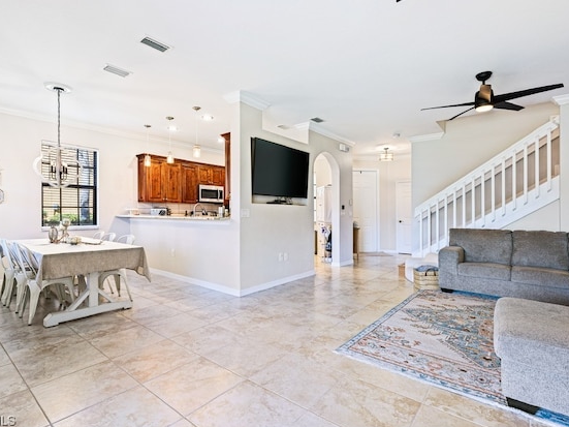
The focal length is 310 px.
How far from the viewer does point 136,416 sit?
1.72 m

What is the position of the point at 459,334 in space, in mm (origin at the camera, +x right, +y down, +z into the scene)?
(1609, 1117, 2911)

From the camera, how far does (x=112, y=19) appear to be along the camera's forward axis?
2.48 metres

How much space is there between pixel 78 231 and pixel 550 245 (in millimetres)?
7326

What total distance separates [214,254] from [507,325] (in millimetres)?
3494

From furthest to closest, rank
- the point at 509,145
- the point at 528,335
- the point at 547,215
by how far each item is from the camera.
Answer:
the point at 509,145
the point at 547,215
the point at 528,335

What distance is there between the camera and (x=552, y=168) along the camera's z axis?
199 inches

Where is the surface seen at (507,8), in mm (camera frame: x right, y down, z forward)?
(1729, -1589, 2450)

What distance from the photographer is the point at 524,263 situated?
417 cm

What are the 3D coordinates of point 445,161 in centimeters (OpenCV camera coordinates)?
(308, -99, 602)

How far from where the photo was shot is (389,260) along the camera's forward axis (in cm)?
735

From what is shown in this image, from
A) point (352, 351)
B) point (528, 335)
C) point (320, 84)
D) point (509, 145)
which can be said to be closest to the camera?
point (528, 335)

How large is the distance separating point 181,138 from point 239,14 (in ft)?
14.9

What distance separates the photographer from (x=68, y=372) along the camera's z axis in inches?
84.2

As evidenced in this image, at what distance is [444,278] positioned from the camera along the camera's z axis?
4.38 m

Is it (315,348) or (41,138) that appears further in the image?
(41,138)

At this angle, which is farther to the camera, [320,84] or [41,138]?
[41,138]

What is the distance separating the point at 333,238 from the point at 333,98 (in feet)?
10.1

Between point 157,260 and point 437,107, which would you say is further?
point 157,260

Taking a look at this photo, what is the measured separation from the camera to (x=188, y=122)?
214 inches

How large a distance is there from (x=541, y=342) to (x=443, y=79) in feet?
10.0

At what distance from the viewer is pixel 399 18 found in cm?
253

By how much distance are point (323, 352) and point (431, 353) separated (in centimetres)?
86
